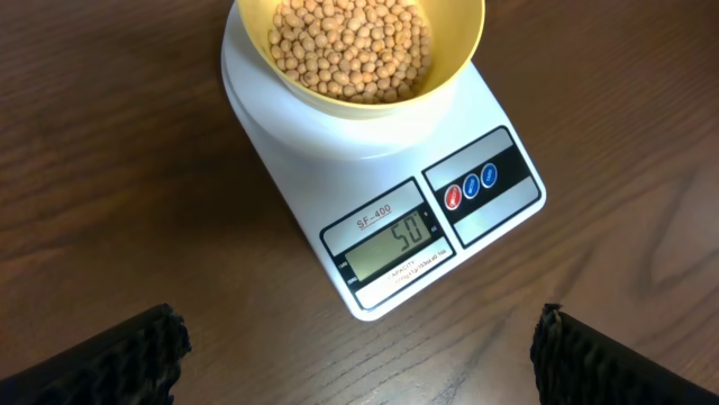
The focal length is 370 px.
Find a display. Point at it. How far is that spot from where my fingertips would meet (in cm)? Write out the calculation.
Where the fingertips would meet: at (359, 332), depth: about 9.5 cm
Display: at (402, 236), depth: about 22.0 cm
Ahead = object depth - fingertip depth = 22.0 - 9.5 = 12.5 cm
Right of the fingertips: about 2.5 cm
Down from the fingertips: about -1.3 cm
Straight-line distance = sqrt(ahead^2 + right^2 + down^2) = sqrt(12.5^2 + 2.5^2 + (-1.3)^2) = 12.8 cm
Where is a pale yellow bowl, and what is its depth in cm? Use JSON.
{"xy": [451, 21], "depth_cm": 20.1}
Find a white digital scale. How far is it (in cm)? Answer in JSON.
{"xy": [408, 186], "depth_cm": 22.3}
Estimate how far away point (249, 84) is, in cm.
21.0
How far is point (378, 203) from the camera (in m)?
0.218
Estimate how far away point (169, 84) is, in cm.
23.6
